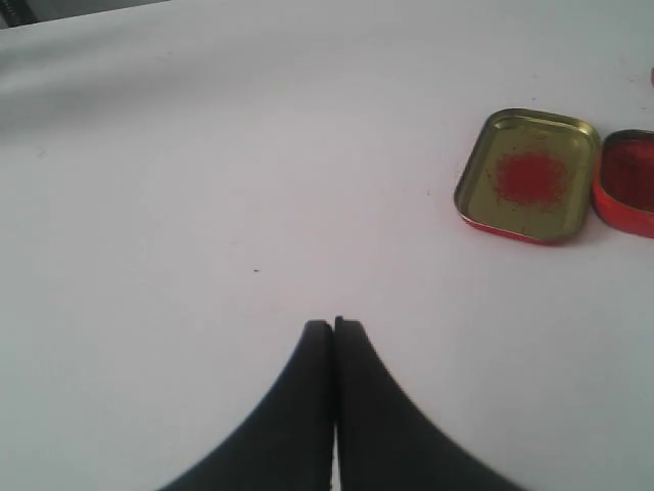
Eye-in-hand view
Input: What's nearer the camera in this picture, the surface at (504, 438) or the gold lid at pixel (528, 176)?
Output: The surface at (504, 438).
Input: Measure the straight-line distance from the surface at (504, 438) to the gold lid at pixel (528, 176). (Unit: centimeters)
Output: 20 centimetres.
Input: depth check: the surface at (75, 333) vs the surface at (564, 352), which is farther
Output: The surface at (75, 333).
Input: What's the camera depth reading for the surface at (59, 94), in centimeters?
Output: 57 centimetres.
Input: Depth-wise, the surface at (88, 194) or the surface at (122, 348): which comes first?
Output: The surface at (122, 348).
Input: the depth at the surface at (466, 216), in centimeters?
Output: 36 centimetres.
